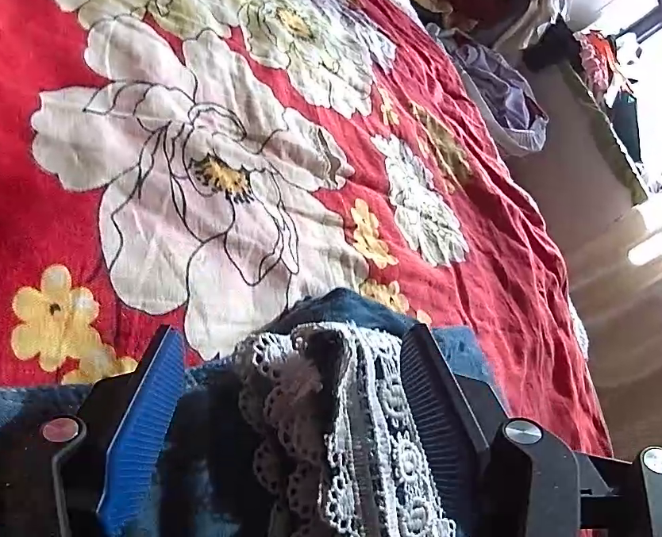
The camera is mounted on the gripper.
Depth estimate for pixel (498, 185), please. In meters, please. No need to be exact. 0.53 m
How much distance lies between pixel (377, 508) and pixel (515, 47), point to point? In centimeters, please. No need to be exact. 201 cm
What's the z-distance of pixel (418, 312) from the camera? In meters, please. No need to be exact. 0.26 m
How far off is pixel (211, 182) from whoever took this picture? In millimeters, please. 180 mm
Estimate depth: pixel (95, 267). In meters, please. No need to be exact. 0.13 m
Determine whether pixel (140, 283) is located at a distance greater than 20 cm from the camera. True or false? false
